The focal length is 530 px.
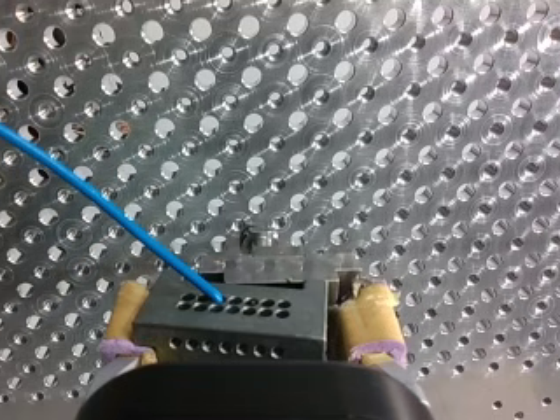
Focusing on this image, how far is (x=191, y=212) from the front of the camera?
249 millimetres

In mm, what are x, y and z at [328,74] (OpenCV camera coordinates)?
(21, -58, 231)

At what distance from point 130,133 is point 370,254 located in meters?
0.13

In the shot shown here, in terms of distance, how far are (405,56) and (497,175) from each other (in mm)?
75

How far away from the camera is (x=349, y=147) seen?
246mm

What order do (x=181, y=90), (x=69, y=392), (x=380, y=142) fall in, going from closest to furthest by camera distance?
(x=181, y=90)
(x=380, y=142)
(x=69, y=392)

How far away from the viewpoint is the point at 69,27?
0.692 ft

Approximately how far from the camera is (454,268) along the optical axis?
0.28 m

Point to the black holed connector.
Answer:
(226,324)

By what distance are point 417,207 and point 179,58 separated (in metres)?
0.13

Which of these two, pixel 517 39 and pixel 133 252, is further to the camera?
pixel 133 252

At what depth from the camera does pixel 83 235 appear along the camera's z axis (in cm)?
24.8

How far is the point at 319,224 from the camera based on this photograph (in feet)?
0.85

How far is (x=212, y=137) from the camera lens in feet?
0.78

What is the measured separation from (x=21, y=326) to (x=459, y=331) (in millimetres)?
234

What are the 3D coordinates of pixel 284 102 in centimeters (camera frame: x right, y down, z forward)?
(0.2, -4.7, 23.3)

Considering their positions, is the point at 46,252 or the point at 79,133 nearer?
the point at 79,133

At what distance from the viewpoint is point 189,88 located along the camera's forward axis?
0.23 meters
